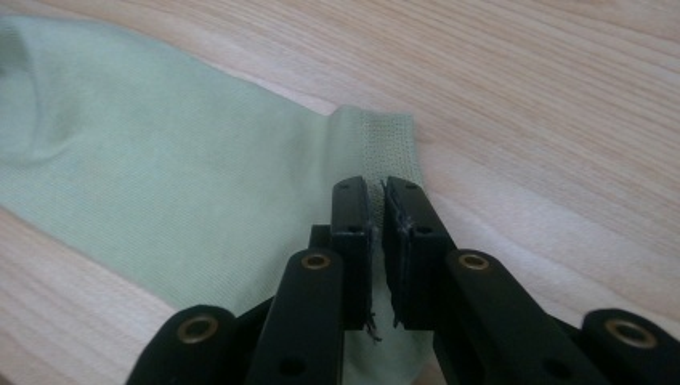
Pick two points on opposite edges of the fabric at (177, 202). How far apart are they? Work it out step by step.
Physical span ≈ 6.8 cm
Edges: (151, 290), (218, 72)
Span in the image = sqrt((218 - 151)^2 + (290 - 72)^2) = 228 px
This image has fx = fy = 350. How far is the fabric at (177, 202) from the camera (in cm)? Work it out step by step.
Distance from the camera = focal length * physical span / span in the image = 350 * 6.8 / 228 = 10.4 cm
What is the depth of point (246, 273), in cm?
9.0
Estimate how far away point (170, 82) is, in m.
0.106
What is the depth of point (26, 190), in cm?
9.6
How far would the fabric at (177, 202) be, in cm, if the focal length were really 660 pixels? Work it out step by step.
Distance from the camera = focal length * physical span / span in the image = 660 * 6.8 / 228 = 19.7 cm
